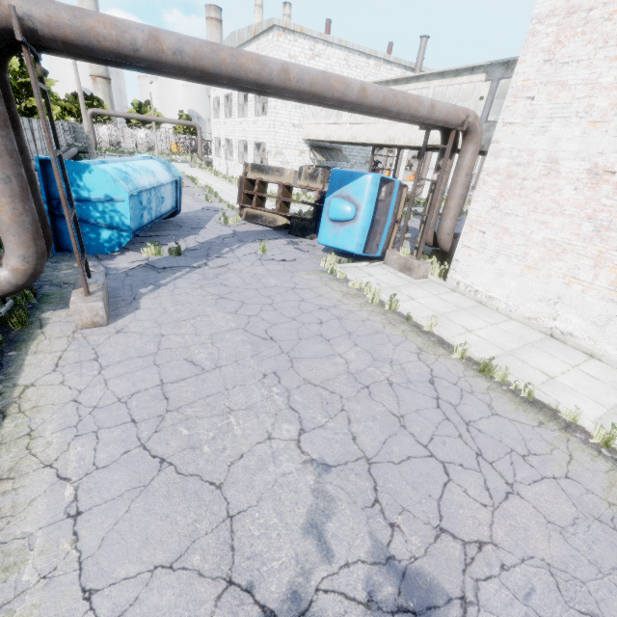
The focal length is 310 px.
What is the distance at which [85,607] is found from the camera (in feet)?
9.03

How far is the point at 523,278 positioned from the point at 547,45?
18.8ft

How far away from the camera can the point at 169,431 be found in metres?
4.46

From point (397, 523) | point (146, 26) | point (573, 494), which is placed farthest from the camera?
point (146, 26)

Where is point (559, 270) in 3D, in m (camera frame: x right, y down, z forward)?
(6.56, -0.99, 8.05)

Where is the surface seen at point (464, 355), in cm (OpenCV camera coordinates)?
(340, 102, 674)

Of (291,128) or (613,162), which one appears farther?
(291,128)

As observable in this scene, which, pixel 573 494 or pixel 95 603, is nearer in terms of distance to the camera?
pixel 95 603

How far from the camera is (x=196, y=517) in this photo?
3496mm

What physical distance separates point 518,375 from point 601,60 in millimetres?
7204

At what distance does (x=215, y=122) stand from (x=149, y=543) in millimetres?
42012

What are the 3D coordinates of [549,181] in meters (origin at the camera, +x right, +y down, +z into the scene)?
(6.21, -3.27, 7.97)

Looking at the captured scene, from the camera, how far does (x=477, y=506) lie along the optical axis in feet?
12.9

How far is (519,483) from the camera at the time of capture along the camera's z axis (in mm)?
4285

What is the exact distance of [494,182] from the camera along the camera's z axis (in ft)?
30.0

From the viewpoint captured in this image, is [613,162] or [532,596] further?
[613,162]

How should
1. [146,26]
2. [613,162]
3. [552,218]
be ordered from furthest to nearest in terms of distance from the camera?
[552,218] > [613,162] > [146,26]

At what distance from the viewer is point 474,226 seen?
9828 millimetres

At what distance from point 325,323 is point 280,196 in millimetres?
9242

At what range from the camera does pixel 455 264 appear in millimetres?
10609

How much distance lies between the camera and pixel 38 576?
2904 mm

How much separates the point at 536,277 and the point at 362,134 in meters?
14.9

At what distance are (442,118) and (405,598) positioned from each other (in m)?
10.4
